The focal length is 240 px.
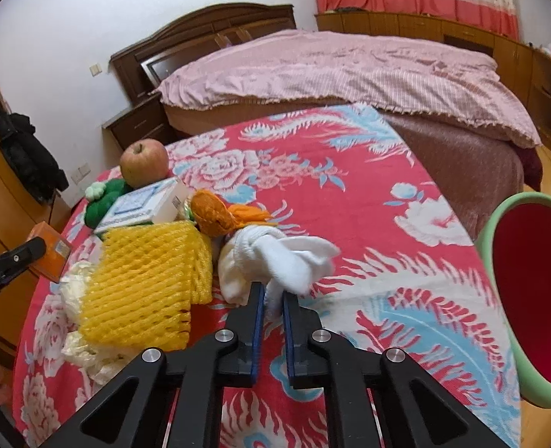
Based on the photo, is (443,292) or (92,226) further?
(92,226)

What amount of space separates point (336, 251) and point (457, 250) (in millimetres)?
100

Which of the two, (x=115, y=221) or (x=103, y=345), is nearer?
(x=103, y=345)

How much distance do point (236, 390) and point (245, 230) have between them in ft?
0.326

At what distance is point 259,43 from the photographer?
1.581 m

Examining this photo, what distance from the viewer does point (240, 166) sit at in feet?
0.903

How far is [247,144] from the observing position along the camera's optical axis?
0.312 m

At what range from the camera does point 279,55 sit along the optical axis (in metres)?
1.242

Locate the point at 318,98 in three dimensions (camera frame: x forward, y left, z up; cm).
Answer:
(63.8, -12.9, 37.6)

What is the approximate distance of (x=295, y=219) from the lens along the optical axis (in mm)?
198

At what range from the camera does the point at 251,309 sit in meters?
0.098

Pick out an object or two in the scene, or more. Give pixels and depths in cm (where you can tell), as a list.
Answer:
- yellow foam fruit net (146,287)
- white-and-teal carton (146,202): 16.4 cm
- red floral cloth (358,210): 18.9 cm
- green-rimmed bin (488,249)
- orange foam net (215,214)
- knotted white cloth wad (276,257): 12.3 cm

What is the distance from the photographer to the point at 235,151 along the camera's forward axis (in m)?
0.306

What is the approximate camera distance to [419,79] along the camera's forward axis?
474mm

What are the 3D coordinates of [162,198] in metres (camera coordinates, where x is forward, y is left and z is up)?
(0.159, 0.083, 0.019)

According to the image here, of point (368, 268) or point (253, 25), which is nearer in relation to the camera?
point (368, 268)

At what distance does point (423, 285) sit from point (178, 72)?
6.193ft

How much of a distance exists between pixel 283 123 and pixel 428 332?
319mm
